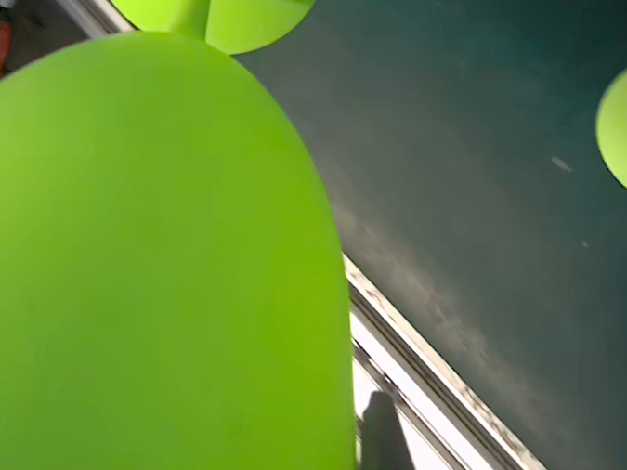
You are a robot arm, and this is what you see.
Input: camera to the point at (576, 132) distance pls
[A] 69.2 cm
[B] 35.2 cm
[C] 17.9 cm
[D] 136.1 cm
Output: [B]
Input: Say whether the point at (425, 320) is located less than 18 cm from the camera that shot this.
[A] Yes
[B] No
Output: [B]
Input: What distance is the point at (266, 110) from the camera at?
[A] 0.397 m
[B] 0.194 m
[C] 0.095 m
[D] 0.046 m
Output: [C]
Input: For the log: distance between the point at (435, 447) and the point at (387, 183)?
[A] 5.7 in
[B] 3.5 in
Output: [A]
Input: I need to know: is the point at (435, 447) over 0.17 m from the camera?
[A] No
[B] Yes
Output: [B]
